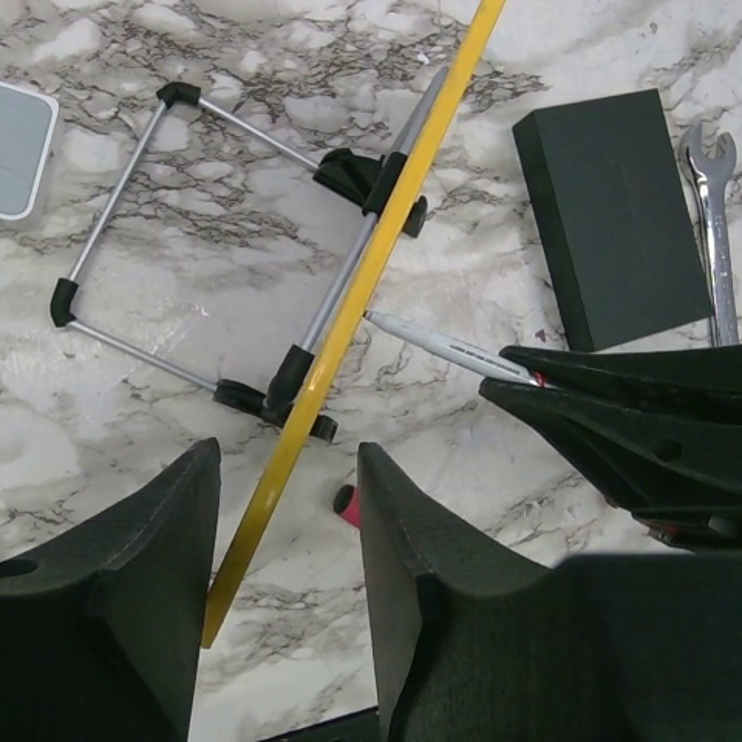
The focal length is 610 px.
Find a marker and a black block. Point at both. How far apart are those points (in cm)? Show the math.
Marker: pixel (487, 364), depth ≈ 25.5 cm
Black block: pixel (597, 158), depth ≈ 38.6 cm
Difference in the image plane ≈ 17.4 cm
Depth difference = 38.6 - 25.5 = 13.1 cm
Distance = sqrt(difference in the image plane^2 + depth difference^2) = sqrt(17.4^2 + 13.1^2) = 21.8 cm
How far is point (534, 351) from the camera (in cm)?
25.1
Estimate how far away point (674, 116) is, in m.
0.434
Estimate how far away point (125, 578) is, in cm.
7.4
